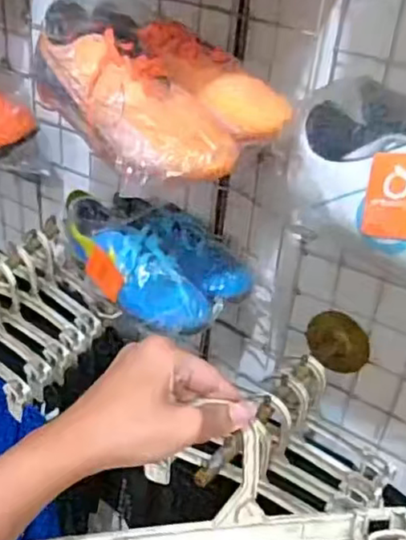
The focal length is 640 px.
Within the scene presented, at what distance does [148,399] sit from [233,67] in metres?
0.39

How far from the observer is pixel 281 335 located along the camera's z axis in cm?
79.2

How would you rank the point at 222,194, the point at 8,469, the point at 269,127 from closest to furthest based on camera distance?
the point at 8,469, the point at 269,127, the point at 222,194

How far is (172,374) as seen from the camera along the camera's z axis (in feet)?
1.16

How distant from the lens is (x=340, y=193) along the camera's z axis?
1.608 feet

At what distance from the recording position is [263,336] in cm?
81.3

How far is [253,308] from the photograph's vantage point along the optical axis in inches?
31.67

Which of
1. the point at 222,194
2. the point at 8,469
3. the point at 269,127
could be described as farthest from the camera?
the point at 222,194

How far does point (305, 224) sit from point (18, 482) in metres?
0.30

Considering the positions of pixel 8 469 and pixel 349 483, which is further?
pixel 349 483

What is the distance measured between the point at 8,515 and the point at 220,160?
0.34 metres

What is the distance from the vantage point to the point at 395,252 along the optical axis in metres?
0.47

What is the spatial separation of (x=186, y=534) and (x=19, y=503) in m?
0.13

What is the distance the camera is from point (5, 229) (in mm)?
1090

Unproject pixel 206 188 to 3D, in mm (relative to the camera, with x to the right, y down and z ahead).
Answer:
(2, -94, 791)

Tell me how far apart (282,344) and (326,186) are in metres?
0.34

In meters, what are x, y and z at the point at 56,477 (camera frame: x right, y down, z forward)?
(-0.074, 0.106, 0.309)

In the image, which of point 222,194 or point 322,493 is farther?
point 222,194

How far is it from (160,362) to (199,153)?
0.775 feet

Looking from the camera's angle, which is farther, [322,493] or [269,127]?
[322,493]

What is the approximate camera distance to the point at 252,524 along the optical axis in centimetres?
39.4

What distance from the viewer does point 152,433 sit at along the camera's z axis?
323 millimetres

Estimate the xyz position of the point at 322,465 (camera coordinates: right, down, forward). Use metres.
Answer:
(0.130, 0.216, 0.697)
